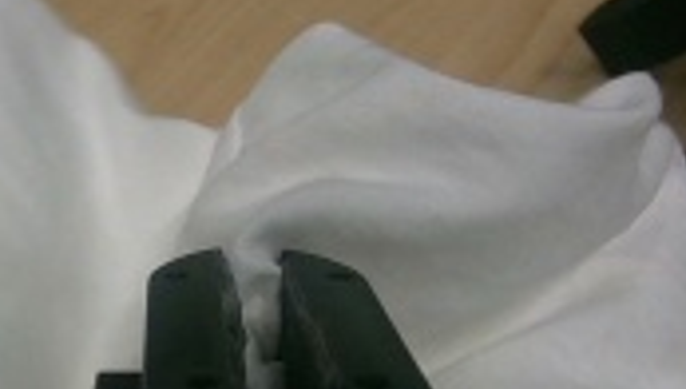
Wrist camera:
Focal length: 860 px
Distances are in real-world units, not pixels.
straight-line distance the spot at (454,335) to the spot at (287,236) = 1.4 in
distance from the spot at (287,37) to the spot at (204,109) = 1.6 in
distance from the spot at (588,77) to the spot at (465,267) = 6.1 in
